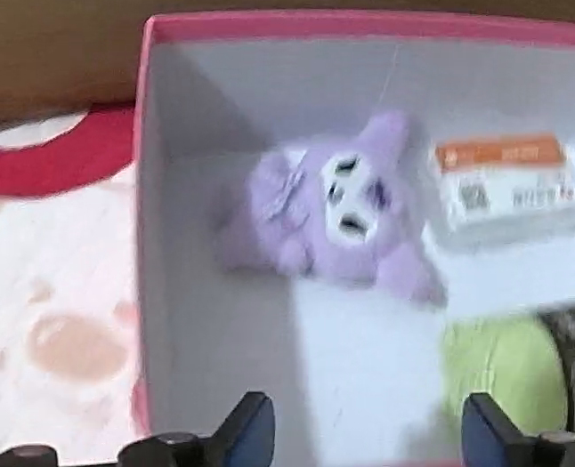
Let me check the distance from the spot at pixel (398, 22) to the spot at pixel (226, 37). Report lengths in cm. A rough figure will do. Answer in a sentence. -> The spot at pixel (226, 37) lies at a distance from the spot at pixel (398, 22) of about 8 cm.
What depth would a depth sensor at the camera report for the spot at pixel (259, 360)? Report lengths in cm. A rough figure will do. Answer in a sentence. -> The spot at pixel (259, 360) appears at a camera distance of 32 cm.
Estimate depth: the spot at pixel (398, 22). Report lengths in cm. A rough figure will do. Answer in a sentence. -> Looking through the camera, the spot at pixel (398, 22) is about 30 cm away.
